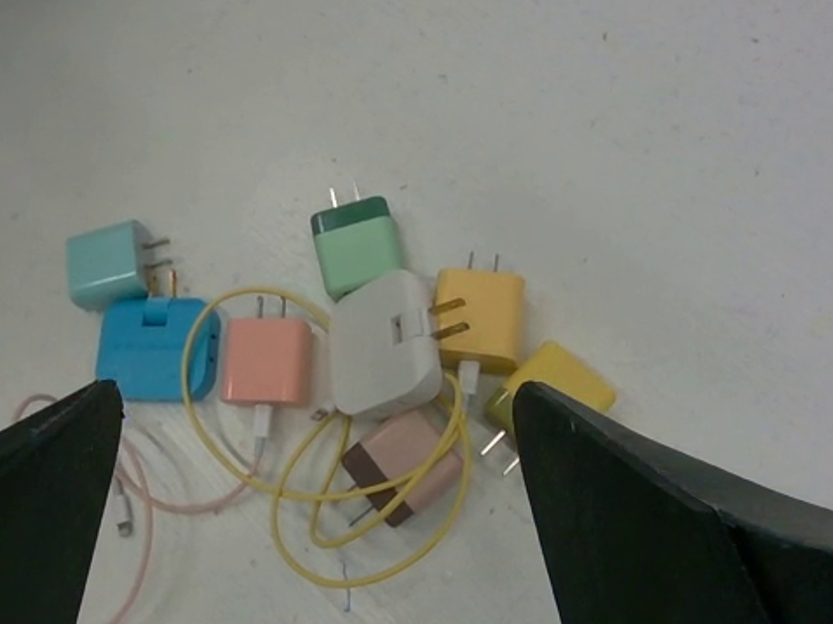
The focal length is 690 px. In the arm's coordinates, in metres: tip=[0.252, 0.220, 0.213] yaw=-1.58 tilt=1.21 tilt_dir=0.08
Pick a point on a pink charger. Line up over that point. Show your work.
Pink charger: pixel (267, 352)
Spot straight below the gripper: (411, 474)
Offset right in the image ≈ -0.068 m
Offset up in the image ≈ 0.060 m
Image right, in the arm's axes = (cos(yaw), sin(yaw)) = (cos(-1.58), sin(-1.58)) = (-0.009, -1.000)
Image up, in the arm's axes = (-sin(yaw), cos(yaw)) = (1.000, -0.009)
Move = offset right × image right + offset up × image up = -0.068 × (-0.009, -1.000) + 0.060 × (1.000, -0.009) = (0.061, 0.067) m
Goal = tip + move = (0.252, 0.220) + (0.061, 0.067) = (0.313, 0.287) m
Distance to move = √(0.061² + 0.067²) = 0.091 m
Lined up to begin with (within 0.02 m)? 0.091 ≥ 0.02, so no
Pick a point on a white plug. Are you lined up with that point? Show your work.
White plug: pixel (384, 349)
Spot straight below the gripper: (411, 474)
Offset right in the image ≈ -0.009 m
Offset up in the image ≈ 0.056 m
Image right, in the arm's axes = (cos(yaw), sin(yaw)) = (cos(-1.58), sin(-1.58)) = (-0.009, -1.000)
Image up, in the arm's axes = (-sin(yaw), cos(yaw)) = (1.000, -0.009)
Move = offset right × image right + offset up × image up = -0.009 × (-0.009, -1.000) + 0.056 × (1.000, -0.009) = (0.056, 0.008) m
Goal = tip + move = (0.252, 0.220) + (0.056, 0.008) = (0.308, 0.228) m
Distance to move = √(0.056² + 0.008²) = 0.057 m
Lined up (within 0.02 m)? 0.057 ≥ 0.02, so no
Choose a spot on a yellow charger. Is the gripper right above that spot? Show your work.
Yellow charger: pixel (555, 366)
Spot straight below the gripper: (411, 474)
Offset right in the image ≈ 0.067 m
Offset up in the image ≈ 0.046 m
Image right, in the arm's axes = (cos(yaw), sin(yaw)) = (cos(-1.58), sin(-1.58)) = (-0.009, -1.000)
Image up, in the arm's axes = (-sin(yaw), cos(yaw)) = (1.000, -0.009)
Move = offset right × image right + offset up × image up = 0.067 × (-0.009, -1.000) + 0.046 × (1.000, -0.009) = (0.045, -0.067) m
Goal = tip + move = (0.252, 0.220) + (0.045, -0.067) = (0.297, 0.153) m
Distance to move = √(0.045² + (-0.067)²) = 0.081 m
Lined up (within 0.02 m)? 0.081 ≥ 0.02, so no
